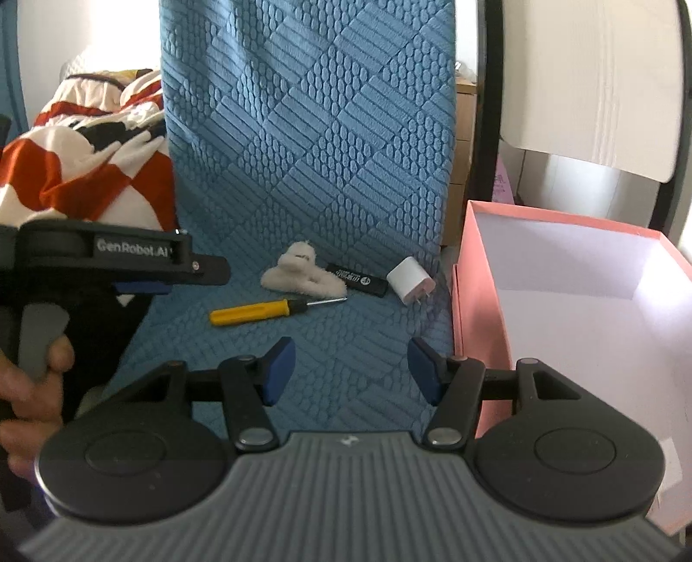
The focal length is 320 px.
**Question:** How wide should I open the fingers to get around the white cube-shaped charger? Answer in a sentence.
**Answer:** It's about 1.7 inches across.

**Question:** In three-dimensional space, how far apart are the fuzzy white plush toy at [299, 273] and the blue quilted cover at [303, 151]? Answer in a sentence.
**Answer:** My estimate is 5.5 inches.

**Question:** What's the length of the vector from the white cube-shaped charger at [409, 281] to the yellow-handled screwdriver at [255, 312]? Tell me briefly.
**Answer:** Best guess: 7.1 inches.

